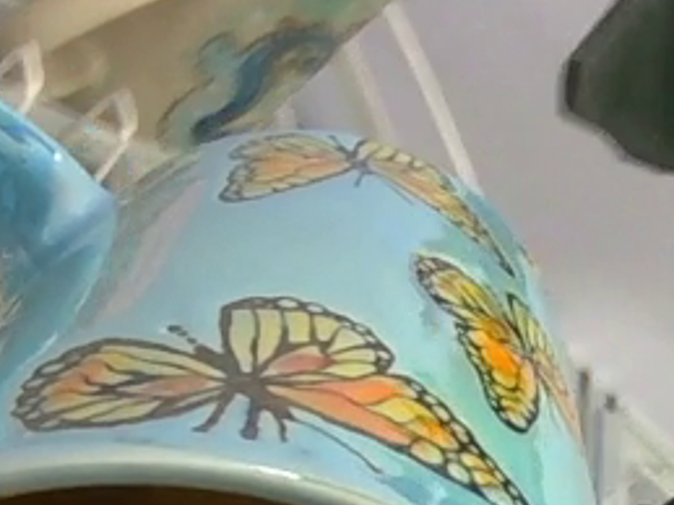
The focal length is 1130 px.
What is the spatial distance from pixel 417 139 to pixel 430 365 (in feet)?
2.122

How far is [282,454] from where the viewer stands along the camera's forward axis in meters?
0.092

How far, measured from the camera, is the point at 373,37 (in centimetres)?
72.8

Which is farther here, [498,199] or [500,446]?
[498,199]

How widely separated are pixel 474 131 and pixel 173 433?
66.4 centimetres

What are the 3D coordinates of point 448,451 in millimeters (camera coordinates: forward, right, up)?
(100, 10, -18)

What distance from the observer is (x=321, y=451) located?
94 mm

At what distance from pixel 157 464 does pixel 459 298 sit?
0.047m

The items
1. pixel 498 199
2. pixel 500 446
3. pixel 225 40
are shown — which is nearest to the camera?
pixel 500 446

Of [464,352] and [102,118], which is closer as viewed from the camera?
[464,352]

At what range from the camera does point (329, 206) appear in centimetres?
14.0

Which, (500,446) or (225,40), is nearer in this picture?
(500,446)

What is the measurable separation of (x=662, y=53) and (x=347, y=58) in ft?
1.498

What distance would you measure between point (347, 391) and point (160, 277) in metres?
0.027

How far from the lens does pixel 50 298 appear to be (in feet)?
0.406

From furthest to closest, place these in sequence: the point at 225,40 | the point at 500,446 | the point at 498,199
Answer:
the point at 498,199 → the point at 225,40 → the point at 500,446

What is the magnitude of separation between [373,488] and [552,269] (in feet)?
2.299

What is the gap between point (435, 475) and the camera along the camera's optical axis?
96 millimetres

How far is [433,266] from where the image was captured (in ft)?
0.430

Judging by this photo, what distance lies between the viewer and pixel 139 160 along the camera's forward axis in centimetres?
49.5

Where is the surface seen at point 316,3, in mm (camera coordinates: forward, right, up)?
(448, -5, 92)

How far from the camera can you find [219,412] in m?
0.097

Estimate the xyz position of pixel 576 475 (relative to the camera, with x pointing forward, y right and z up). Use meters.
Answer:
(0.117, 0.025, -0.024)
